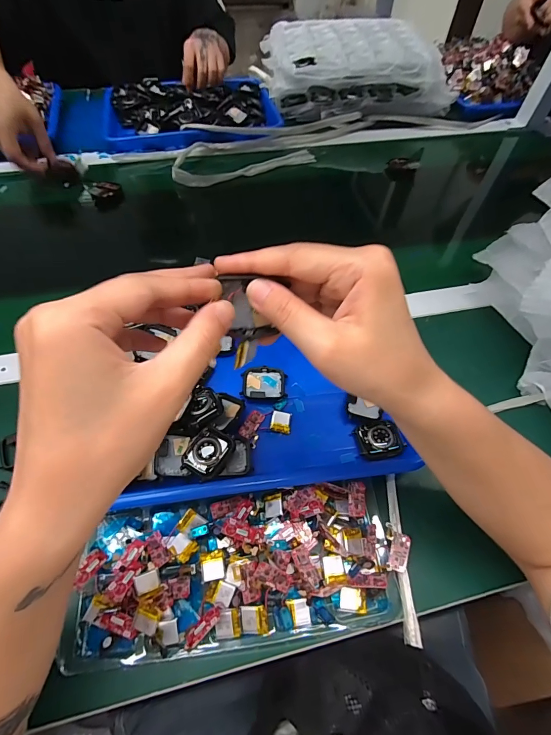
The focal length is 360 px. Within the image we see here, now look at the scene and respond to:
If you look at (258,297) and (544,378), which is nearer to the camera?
(258,297)

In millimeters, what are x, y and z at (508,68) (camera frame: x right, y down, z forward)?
(470, -604, 725)

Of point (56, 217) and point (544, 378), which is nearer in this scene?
point (544, 378)

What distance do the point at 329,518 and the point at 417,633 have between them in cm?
10.4

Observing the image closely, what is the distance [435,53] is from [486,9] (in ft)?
2.769

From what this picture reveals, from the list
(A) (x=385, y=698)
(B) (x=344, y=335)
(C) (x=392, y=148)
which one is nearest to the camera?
(B) (x=344, y=335)

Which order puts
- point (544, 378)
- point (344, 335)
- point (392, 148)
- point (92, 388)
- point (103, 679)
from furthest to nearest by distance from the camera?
1. point (392, 148)
2. point (544, 378)
3. point (103, 679)
4. point (344, 335)
5. point (92, 388)

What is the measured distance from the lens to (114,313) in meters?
0.145

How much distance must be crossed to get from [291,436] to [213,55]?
0.784 metres

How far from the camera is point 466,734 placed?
316 millimetres

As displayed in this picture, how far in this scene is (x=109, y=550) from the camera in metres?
0.305

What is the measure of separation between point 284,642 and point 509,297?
422 millimetres

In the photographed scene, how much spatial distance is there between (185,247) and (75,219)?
1.345ft

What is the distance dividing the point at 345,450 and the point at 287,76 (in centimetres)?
70.8

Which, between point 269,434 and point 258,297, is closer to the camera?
point 258,297

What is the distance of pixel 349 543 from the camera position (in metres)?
0.301

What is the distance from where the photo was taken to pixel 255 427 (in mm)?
350

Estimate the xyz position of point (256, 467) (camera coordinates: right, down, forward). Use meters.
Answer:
(-0.017, 0.091, 0.329)

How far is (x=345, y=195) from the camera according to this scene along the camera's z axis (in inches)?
75.78

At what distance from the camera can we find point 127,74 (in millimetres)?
914

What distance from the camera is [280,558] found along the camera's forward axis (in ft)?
0.957

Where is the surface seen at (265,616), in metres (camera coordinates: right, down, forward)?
(-0.008, 0.190, 0.275)

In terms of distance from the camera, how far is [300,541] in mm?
305
